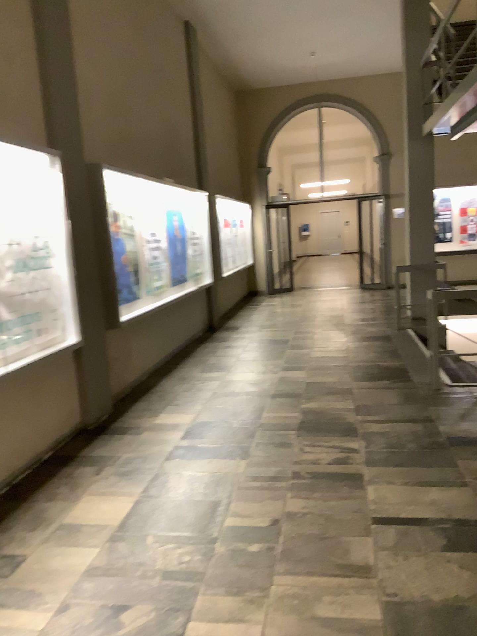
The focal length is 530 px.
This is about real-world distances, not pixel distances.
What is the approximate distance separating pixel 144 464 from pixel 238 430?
0.83m

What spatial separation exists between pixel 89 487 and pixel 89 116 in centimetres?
301

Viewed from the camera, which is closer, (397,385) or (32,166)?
(32,166)

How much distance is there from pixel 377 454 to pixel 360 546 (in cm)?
106

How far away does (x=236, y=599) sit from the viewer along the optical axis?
223cm

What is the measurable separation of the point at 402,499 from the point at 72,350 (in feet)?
8.83

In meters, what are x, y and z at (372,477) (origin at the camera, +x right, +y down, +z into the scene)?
(0.82, 1.00, 3.21)

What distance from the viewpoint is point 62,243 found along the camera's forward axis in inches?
161

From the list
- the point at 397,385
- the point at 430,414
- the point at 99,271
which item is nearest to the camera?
the point at 430,414

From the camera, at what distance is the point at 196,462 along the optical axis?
363 centimetres

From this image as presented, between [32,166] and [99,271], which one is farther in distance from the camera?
[99,271]

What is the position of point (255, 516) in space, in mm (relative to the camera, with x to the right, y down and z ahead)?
(99, 1109, 2863)

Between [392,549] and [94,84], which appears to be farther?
[94,84]

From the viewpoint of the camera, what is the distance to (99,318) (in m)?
4.52

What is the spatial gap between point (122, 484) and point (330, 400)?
2041 millimetres

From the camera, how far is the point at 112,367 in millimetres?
4695

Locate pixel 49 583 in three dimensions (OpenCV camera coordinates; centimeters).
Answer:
(-86, 124, 242)

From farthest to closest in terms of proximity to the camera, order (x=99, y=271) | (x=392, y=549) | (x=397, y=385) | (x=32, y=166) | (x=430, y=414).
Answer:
1. (x=397, y=385)
2. (x=99, y=271)
3. (x=430, y=414)
4. (x=32, y=166)
5. (x=392, y=549)

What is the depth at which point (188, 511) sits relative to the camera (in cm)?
297

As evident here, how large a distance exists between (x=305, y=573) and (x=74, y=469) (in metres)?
1.95

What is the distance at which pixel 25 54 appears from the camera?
3910mm

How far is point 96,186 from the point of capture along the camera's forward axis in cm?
453

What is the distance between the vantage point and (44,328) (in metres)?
3.89
